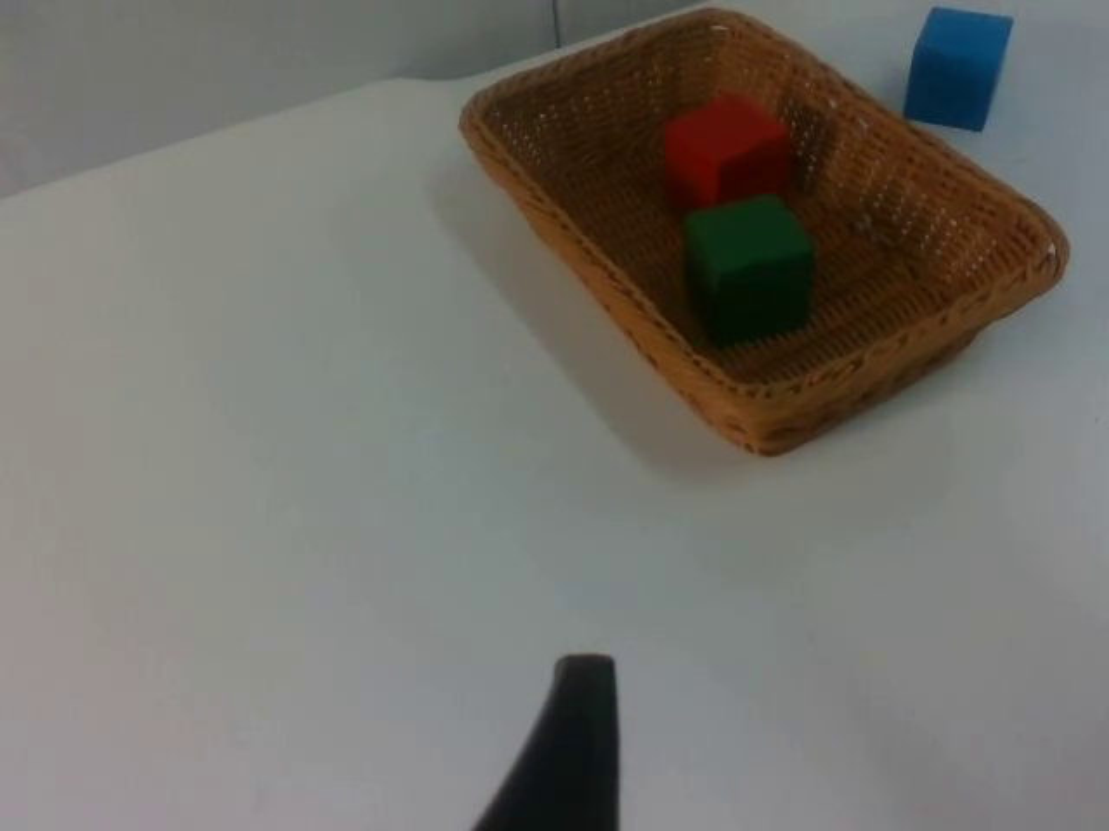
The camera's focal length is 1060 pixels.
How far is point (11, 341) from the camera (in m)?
0.59
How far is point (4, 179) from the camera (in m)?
0.68
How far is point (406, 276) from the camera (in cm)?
60.5
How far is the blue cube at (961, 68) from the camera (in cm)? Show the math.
True size: about 5.0 cm
Opposite edges: (911, 59), (998, 76)
Size in pixels = sqrt((998 - 911)^2 + (76 - 59)^2) = 89 px
Distance from the camera = focal length * true size / size in pixels = 1060 * 5.0 / 89 = 59.6 cm
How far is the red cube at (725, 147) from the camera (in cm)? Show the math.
True size: about 6.6 cm
Opposite edges: (666, 159), (788, 135)
Size in pixels = sqrt((788 - 666)^2 + (159 - 135)^2) = 124 px
Distance from the camera = focal length * true size / size in pixels = 1060 * 6.6 / 124 = 56.4 cm
